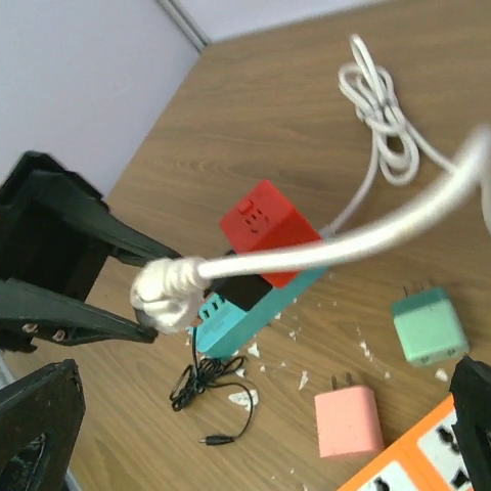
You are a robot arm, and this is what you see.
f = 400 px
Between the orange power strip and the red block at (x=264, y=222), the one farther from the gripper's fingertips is the red block.
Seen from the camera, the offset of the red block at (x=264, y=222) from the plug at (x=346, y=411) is 6 centimetres left, 13 centimetres up and 5 centimetres forward.
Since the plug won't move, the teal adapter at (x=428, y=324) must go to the left in the image to meet it.
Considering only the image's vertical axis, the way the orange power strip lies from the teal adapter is down.
